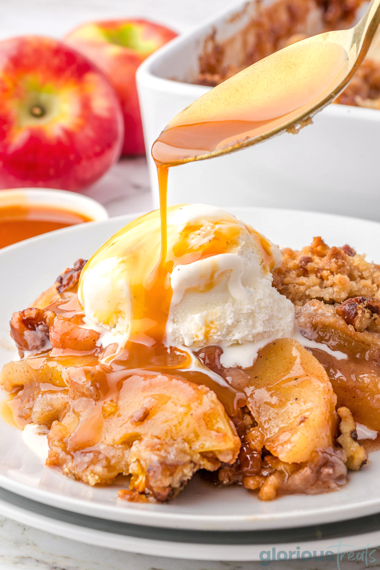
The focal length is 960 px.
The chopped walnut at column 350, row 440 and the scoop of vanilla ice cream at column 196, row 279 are 2.3 inches apart.
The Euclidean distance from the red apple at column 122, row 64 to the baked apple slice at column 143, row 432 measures 12.0 inches.
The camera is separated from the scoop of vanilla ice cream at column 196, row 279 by 10.3 inches.
